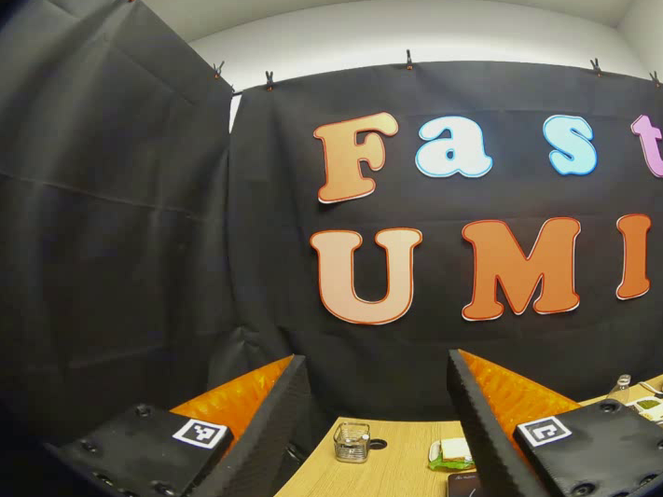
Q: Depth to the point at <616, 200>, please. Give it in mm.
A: 584 mm
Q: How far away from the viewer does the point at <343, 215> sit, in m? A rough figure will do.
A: 0.83 m
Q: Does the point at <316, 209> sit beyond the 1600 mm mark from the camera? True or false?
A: False
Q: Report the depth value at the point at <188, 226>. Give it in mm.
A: 765 mm
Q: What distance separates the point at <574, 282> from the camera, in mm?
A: 631 mm
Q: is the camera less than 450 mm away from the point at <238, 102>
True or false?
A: False
